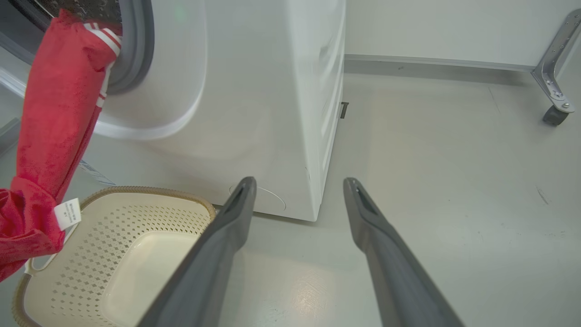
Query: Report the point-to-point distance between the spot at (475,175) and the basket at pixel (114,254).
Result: 76.1 cm
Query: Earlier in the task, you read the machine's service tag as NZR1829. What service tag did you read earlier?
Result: The service tag I read earlier was NZR1829.
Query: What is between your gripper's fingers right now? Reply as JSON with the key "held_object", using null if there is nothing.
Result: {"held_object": null}
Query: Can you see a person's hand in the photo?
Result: No
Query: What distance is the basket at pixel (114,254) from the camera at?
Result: 42.0 cm
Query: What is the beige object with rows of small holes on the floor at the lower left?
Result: A laundry basket
